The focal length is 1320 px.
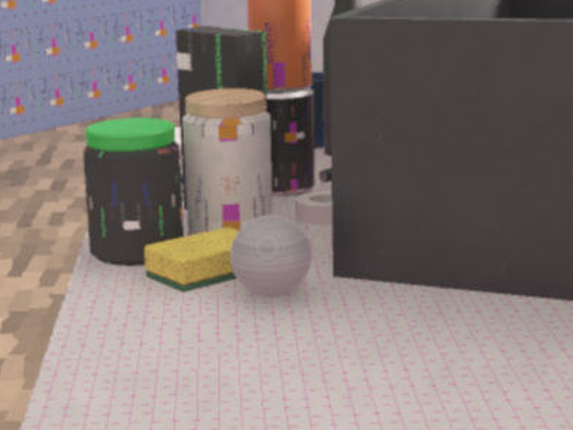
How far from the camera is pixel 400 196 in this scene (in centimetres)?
109.4

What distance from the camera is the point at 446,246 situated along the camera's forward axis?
1.090 m

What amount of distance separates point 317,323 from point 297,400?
15.1 centimetres

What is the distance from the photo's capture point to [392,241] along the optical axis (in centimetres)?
110.6

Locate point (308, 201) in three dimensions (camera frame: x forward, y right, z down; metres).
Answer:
(1.309, 0.022, -0.013)

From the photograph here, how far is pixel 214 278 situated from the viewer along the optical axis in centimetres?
112.0

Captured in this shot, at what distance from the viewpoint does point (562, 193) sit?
3.420ft

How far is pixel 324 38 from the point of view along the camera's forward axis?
156.5 centimetres

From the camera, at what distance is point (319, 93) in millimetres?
1610

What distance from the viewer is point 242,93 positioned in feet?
4.013

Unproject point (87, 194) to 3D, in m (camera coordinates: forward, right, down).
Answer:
(1.182, -0.179, -0.018)

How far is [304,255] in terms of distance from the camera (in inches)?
41.93

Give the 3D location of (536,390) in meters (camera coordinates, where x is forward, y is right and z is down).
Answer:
(0.887, 0.166, 0.117)
